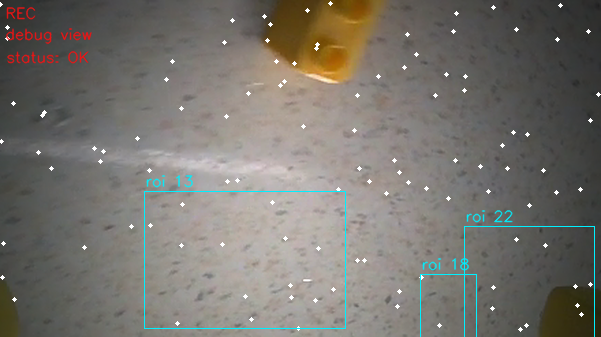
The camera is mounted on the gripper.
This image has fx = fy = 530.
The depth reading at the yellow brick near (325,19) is 15.2 cm.
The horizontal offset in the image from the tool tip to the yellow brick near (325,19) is 1.3 cm right.
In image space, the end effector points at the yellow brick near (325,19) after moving up.
